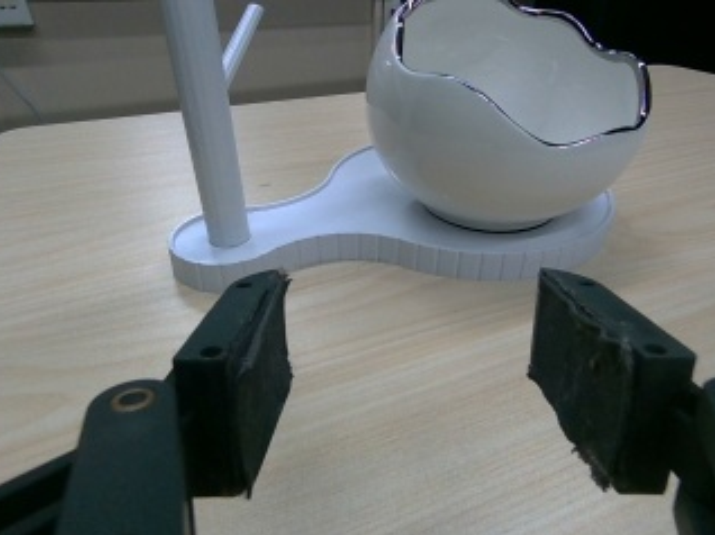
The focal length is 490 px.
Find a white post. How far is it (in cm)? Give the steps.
Pixel: (192, 37)
Edge pixels: (186, 125), (230, 118)
Size in pixels = √((230 − 186)² + (125 − 118)²) = 45 px
Real size ≈ 1.8 cm
Distance = focal length × real size / size in pixels = 490 × 1.8 / 45 = 19.6 cm
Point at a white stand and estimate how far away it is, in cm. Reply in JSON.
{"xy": [354, 219], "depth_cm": 25.4}
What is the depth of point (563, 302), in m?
0.091
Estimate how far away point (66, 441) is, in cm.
15.5
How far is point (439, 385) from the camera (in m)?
0.179
